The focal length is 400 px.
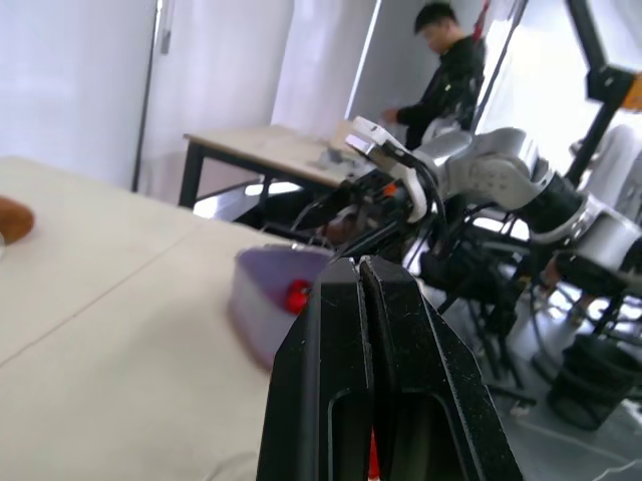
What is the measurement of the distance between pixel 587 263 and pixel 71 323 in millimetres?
482

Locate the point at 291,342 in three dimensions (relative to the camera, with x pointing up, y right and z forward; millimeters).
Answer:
(-18, -5, 68)

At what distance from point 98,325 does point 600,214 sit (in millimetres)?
488

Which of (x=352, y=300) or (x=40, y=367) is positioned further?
(x=40, y=367)

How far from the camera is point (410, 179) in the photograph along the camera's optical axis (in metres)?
0.337

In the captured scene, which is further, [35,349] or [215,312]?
[215,312]

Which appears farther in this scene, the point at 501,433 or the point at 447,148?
the point at 447,148

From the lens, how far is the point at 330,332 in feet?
0.211

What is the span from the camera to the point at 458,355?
6.3 centimetres

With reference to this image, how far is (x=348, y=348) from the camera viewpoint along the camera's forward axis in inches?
2.44

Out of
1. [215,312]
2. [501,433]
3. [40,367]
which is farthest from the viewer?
[215,312]

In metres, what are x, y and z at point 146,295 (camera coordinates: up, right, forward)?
(-0.062, -0.197, 0.441)

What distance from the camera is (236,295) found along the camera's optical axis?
1.350 feet

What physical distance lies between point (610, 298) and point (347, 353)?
1.338 feet

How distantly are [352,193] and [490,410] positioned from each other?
324mm

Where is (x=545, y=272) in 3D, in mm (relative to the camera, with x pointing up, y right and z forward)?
(-32, 224, 394)

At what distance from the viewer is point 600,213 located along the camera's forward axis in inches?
14.41

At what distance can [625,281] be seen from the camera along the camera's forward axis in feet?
1.155

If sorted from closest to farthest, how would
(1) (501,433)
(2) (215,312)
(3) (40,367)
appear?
(1) (501,433) < (3) (40,367) < (2) (215,312)

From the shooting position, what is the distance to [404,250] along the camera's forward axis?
35.5 centimetres

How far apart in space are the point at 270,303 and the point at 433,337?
300 mm

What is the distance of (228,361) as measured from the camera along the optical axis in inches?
14.91
